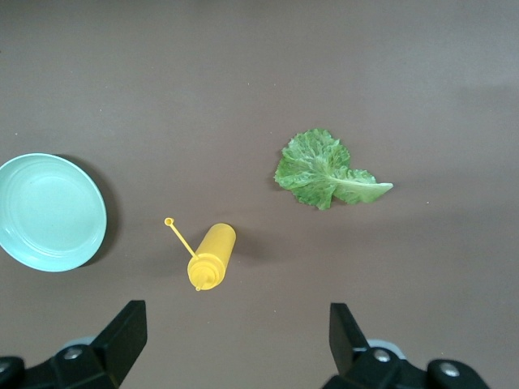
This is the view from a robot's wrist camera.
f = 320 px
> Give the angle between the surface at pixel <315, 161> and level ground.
13°
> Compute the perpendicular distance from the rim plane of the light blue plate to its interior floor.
1.7 cm
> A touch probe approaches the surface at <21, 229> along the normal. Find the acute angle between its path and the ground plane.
81°
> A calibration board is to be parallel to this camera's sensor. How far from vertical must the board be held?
79°
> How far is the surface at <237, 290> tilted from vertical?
90°
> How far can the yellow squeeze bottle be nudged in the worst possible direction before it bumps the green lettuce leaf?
10.3 cm
